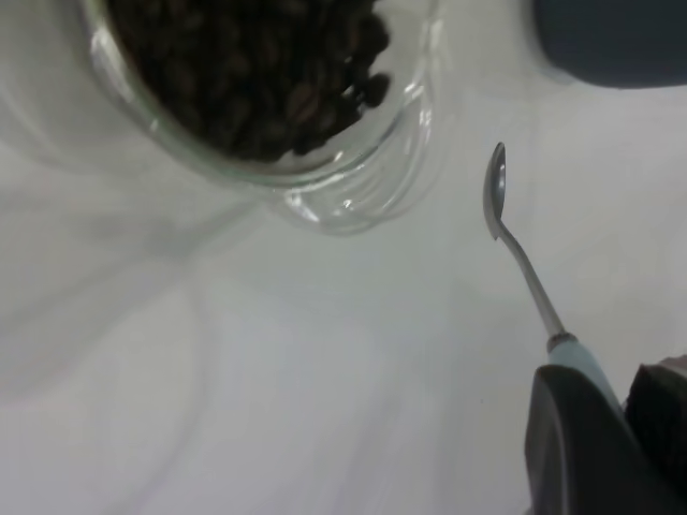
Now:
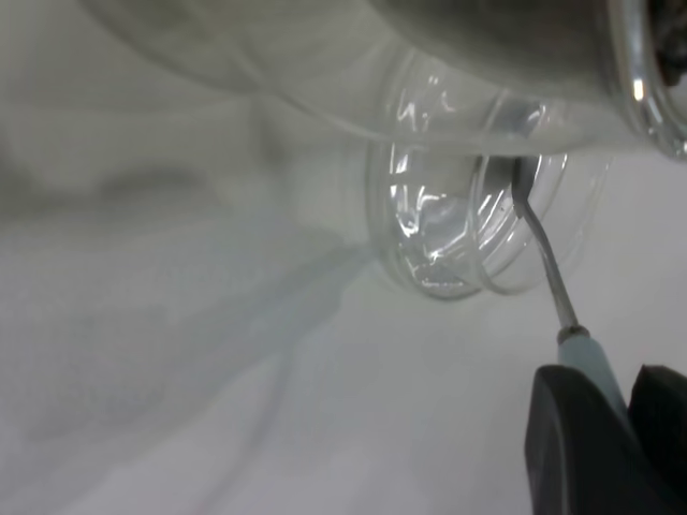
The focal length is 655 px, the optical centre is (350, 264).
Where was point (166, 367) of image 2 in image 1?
[128, 359]
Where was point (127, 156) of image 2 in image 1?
[64, 231]
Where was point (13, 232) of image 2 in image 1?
[3, 291]
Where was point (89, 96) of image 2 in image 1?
[30, 202]
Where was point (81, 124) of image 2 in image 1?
[29, 220]
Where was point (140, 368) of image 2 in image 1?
[109, 362]
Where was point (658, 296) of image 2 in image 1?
[605, 238]
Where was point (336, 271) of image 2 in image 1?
[248, 275]
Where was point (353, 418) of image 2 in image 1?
[298, 379]
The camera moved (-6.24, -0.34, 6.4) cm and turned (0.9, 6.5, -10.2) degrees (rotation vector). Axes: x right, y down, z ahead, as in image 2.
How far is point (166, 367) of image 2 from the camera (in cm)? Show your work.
Match in image 1: (128, 359)
Lens distortion: small
With the camera's turn undone = (128, 359) rotated by (-0.9, -6.5, 10.2) degrees = (26, 325)
Parallax in x = 26 - 166 = -140 px
Pixels from centre = 26 - 350 = -324 px
Depth = (focal length * move right - pixels from centre * move ahead) / parallax = (655 * (-6.24) - (-324) * 6.4) / (-140) = (-4087.2 - (-2073.6)) / (-140) = -2013.6 / (-140) = 14.4 cm
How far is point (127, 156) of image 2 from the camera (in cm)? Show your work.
Match in image 1: (64, 231)
Lens distortion: small
With the camera's turn undone = (64, 231) rotated by (-0.9, -6.5, 10.2) degrees = (-18, 180)
Parallax in x = -18 - 127 = -145 px
Pixels from centre = -18 - 350 = -368 px
Depth = (focal length * move right - pixels from centre * move ahead) / parallax = (655 * (-6.24) - (-368) * 6.4) / (-145) = (-4087.2 - (-2355.2)) / (-145) = -1732 / (-145) = 11.9 cm
